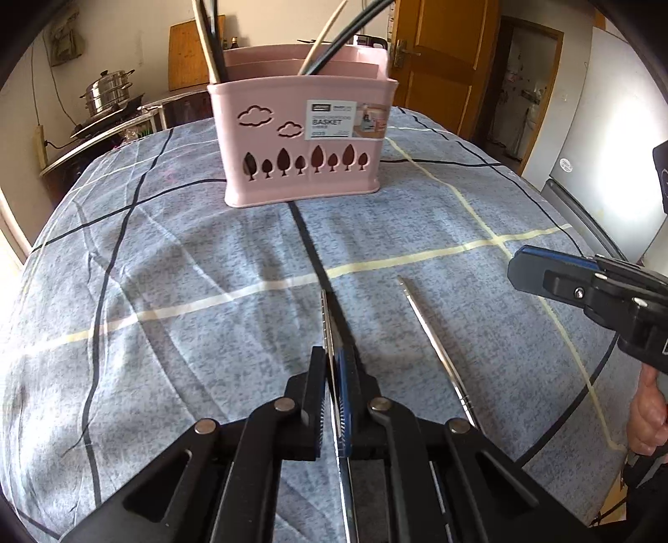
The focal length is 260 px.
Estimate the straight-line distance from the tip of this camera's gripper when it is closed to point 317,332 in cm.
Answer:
1.3

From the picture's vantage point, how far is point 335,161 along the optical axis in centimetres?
20.1

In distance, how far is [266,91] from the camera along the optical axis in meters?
0.136

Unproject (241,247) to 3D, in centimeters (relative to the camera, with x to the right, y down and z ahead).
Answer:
(-6.1, -2.7, 16.7)

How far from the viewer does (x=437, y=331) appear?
0.140m

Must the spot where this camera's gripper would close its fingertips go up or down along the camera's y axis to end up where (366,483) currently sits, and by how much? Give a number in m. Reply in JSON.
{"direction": "down", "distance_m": 0.052}

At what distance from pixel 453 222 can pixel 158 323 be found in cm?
24.0

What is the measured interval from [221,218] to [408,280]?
0.484 feet

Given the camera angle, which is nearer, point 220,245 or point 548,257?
point 548,257

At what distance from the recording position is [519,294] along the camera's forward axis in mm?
161

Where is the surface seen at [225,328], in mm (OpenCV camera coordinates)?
(-57, 23, 131)

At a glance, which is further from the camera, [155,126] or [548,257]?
[155,126]

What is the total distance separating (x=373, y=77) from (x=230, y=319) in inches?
9.07

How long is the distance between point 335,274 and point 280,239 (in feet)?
0.160

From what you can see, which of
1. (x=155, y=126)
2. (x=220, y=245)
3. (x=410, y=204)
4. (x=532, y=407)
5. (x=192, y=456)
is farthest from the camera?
(x=155, y=126)

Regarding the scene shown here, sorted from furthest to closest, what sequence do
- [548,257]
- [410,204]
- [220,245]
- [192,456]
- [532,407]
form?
[410,204] > [220,245] > [532,407] > [548,257] > [192,456]

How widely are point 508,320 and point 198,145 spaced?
411mm

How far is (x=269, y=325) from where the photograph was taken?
0.444ft

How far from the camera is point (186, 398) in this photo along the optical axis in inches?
4.14

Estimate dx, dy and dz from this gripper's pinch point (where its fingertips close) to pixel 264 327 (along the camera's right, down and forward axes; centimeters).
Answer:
(-3.5, -1.3, 0.4)

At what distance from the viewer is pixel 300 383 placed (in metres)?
0.094

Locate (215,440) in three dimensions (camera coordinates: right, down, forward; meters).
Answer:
(-0.034, 0.045, 0.061)

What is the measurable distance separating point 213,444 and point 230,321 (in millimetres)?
82

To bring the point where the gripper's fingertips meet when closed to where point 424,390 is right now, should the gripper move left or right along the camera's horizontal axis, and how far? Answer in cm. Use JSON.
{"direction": "right", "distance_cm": 4.9}

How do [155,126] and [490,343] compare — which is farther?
[155,126]

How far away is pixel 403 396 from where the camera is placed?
11.7 centimetres

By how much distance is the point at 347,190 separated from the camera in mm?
222
